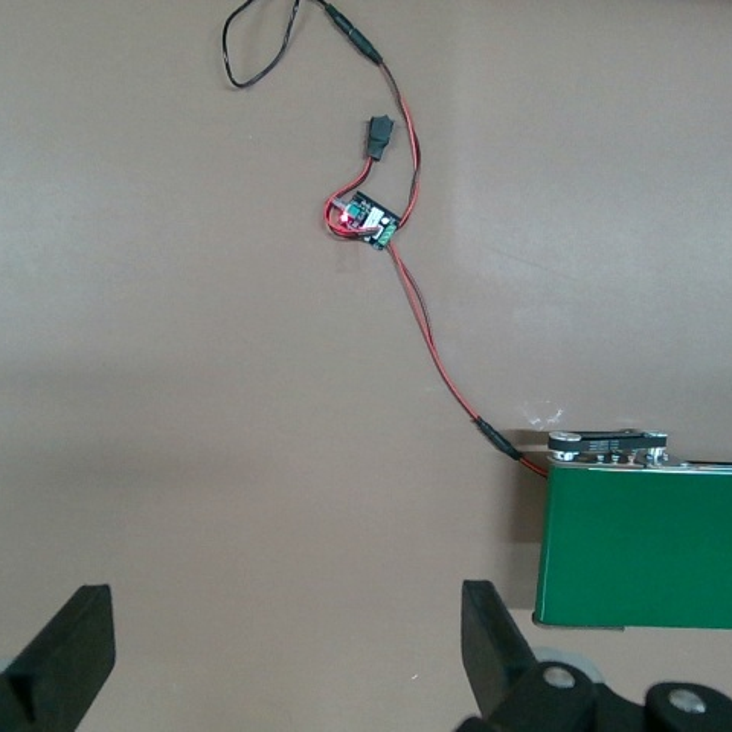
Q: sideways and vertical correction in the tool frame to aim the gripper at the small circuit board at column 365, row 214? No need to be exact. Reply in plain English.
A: To center the small circuit board at column 365, row 214 on the tool axis, the gripper moves 4 cm right and 17 cm up.
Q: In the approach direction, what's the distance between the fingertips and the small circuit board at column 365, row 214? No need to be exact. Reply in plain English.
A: Approximately 40 cm.
